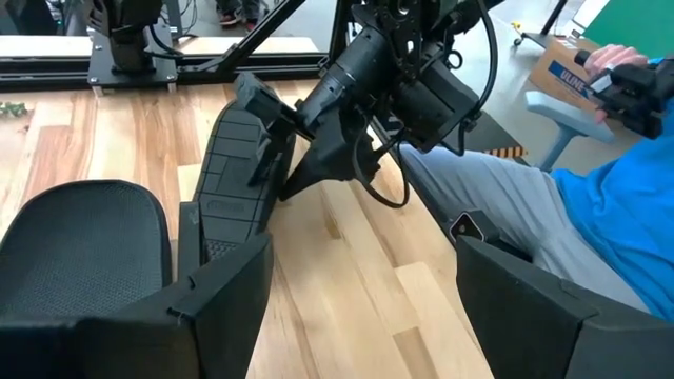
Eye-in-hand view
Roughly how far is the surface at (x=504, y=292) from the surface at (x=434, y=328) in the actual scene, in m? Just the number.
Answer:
0.325
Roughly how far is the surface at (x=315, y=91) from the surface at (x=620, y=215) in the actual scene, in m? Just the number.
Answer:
0.582
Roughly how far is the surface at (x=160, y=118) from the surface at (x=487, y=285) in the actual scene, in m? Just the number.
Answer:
0.556
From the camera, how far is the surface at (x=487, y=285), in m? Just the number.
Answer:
0.086
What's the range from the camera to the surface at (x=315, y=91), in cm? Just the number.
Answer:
33.4
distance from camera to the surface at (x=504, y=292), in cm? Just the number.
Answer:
7.8
